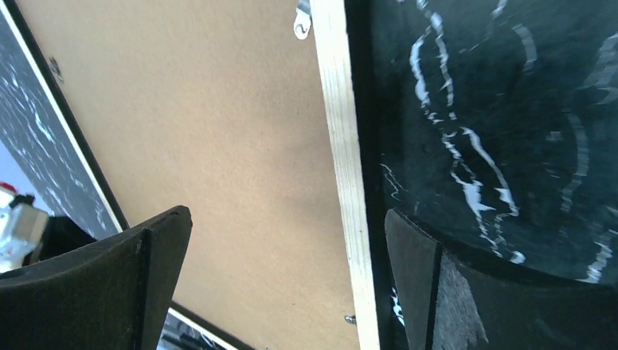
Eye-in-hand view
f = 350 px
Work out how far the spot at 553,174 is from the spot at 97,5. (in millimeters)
283 mm or so.
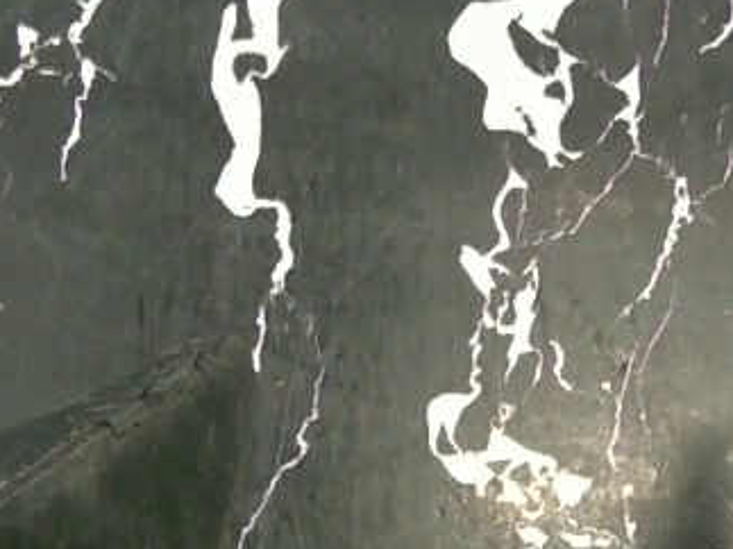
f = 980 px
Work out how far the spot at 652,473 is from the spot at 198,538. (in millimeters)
80 mm or so.
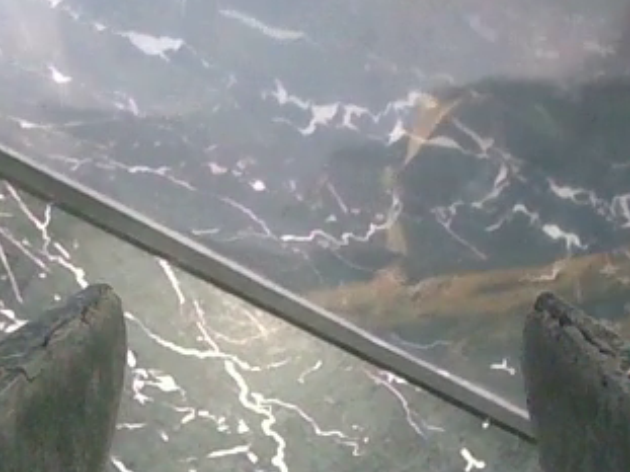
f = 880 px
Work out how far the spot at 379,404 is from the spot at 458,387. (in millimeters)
44 mm or so.
